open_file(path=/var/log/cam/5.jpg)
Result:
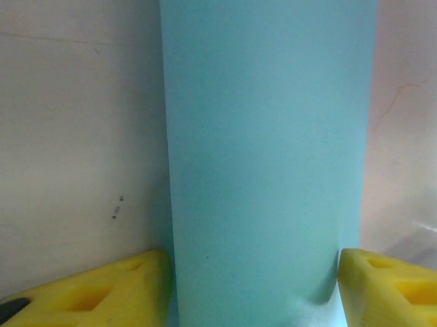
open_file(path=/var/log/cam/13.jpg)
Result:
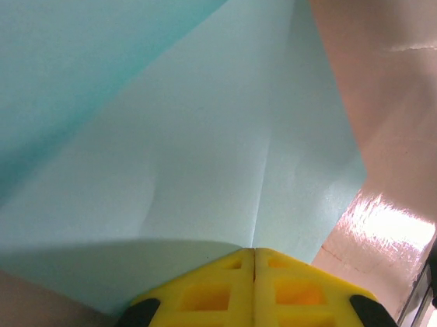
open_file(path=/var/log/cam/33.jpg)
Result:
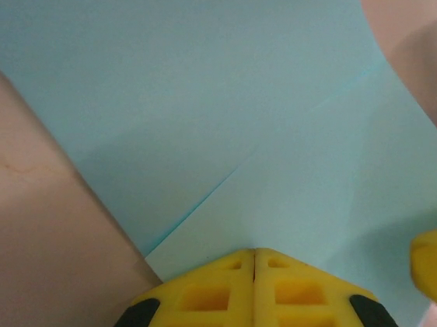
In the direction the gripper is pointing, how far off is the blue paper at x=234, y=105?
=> 1.2 centimetres
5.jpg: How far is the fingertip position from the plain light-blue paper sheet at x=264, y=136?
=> 4.2 centimetres
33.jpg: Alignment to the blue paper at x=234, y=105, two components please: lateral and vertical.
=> left 0.6 centimetres, up 4.7 centimetres
